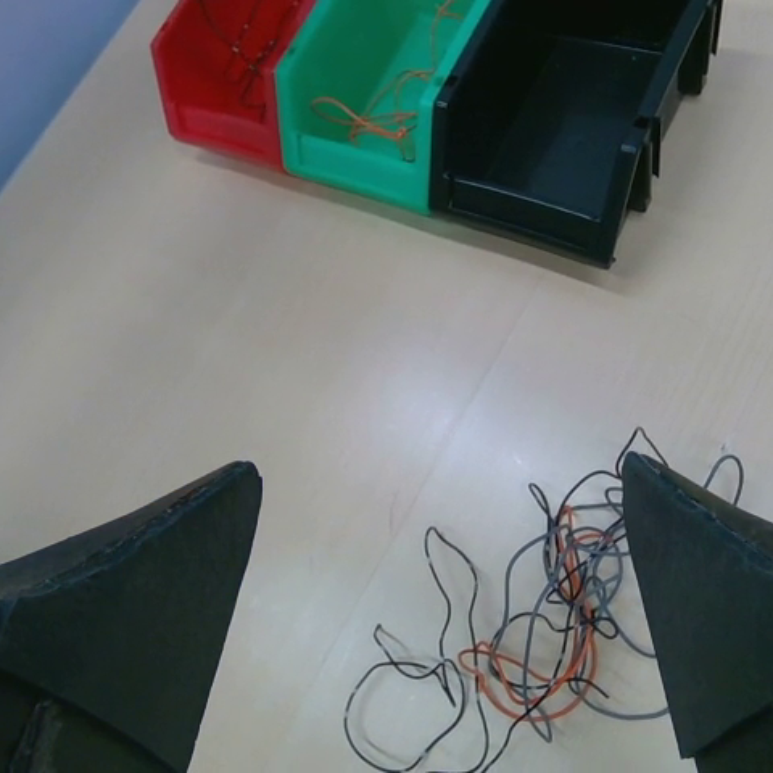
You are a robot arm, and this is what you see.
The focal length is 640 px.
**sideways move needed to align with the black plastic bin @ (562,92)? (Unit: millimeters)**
right 77

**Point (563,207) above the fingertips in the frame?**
yes

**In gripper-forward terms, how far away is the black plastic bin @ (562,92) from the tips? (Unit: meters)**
0.35

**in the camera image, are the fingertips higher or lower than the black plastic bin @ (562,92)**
lower

